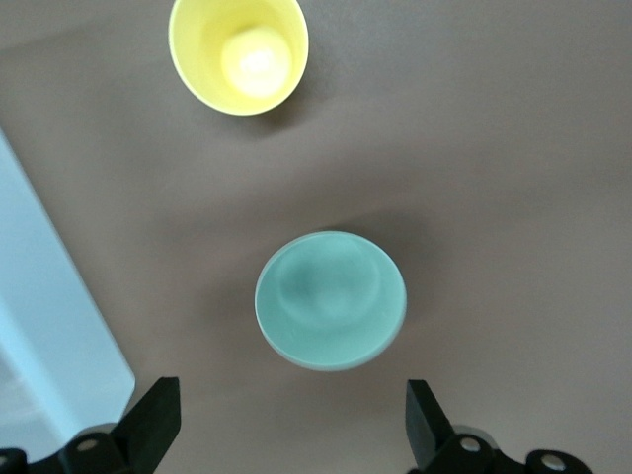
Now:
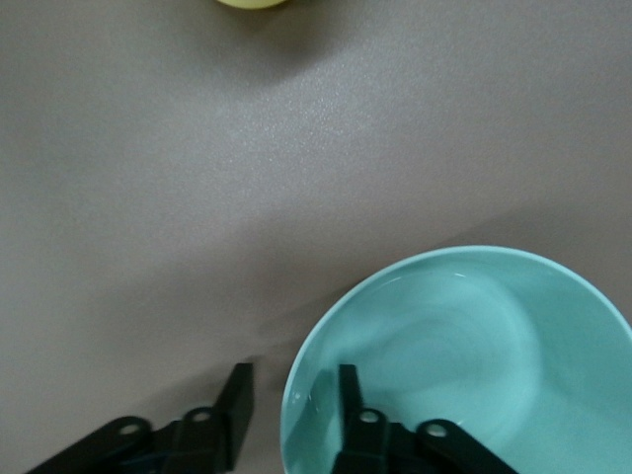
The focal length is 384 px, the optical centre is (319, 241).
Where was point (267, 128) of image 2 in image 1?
[257, 158]
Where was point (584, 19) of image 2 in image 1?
[412, 122]
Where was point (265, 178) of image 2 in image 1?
[254, 181]
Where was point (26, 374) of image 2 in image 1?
[132, 263]
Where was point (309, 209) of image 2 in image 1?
[275, 198]
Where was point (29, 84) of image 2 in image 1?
[141, 124]
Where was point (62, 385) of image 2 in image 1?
[149, 269]
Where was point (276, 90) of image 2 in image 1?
[263, 140]
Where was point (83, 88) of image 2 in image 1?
[168, 129]
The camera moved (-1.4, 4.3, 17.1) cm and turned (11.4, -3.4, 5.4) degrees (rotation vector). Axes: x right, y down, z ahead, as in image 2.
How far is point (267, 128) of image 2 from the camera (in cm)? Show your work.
Match in image 1: (257, 158)
Lens distortion: small
Corrected for the turn = (257, 158) rotated by (-11.4, 3.4, -5.4) degrees = (278, 241)
Parallax in y = 241 - 128 = 113 px
Pixels from centre = 241 - 241 = 0 px
Depth = (focal length × move down - pixels from centre × move ahead) / parallax = (384 × 4.3 - 0 × 17.1) / 113 = (1651.2 - 0) / 113 = 1651.2 / 113 = 14.6 cm
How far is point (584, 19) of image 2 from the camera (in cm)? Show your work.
Match in image 1: (412, 122)
Lens distortion: small
Corrected for the turn = (412, 122) rotated by (-11.4, 3.4, -5.4) degrees = (424, 192)
Parallax in y = 192 - 19 = 173 px
Pixels from centre = 192 - 241 = -49 px
Depth = (focal length × move down - pixels from centre × move ahead) / parallax = (384 × 4.3 - (-49) × 17.1) / 173 = (1651.2 - (-837.9)) / 173 = 2489.1 / 173 = 14.4 cm
